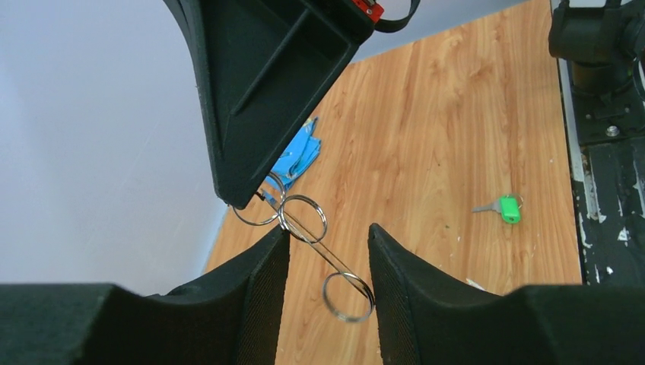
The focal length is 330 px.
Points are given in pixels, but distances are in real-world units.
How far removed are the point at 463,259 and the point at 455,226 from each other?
5.2 cm

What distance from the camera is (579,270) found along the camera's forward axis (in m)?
0.373

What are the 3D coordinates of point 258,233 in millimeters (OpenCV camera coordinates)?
(-152, 103, 721)

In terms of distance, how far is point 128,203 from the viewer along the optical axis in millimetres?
672

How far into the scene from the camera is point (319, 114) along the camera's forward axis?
81.6 centimetres

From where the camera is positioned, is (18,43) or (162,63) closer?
(18,43)

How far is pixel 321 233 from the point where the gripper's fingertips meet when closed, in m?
0.469

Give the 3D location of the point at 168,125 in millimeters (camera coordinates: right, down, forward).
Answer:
(-370, -141, 756)

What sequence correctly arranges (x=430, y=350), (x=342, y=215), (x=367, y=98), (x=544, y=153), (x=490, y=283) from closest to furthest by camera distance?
(x=430, y=350) < (x=490, y=283) < (x=544, y=153) < (x=342, y=215) < (x=367, y=98)

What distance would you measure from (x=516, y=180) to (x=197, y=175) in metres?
0.680

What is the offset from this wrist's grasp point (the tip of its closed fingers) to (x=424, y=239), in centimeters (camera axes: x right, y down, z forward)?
(14.6, 6.3, 34.8)

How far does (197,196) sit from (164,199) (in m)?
0.081

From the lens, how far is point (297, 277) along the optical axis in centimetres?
59.7

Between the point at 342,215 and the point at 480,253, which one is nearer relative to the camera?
the point at 480,253

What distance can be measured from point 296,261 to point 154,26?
24.60 inches

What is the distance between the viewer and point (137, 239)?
0.680 m

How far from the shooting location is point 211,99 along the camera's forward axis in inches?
4.81

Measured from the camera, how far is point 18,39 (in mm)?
557

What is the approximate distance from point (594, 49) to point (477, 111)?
0.197m

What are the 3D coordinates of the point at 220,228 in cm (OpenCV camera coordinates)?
(-26.5, 10.5, 81.1)

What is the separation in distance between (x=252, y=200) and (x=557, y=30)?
648 mm

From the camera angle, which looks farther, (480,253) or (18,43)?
(18,43)

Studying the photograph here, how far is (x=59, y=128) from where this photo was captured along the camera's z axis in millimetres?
592

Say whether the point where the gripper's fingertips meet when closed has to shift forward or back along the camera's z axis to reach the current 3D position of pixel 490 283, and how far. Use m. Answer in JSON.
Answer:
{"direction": "forward", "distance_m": 0.267}

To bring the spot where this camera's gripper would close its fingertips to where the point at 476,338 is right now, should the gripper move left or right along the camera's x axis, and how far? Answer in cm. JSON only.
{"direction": "right", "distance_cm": 2.1}

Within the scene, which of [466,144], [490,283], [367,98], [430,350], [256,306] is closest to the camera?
[430,350]

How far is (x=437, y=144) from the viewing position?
1.869 feet
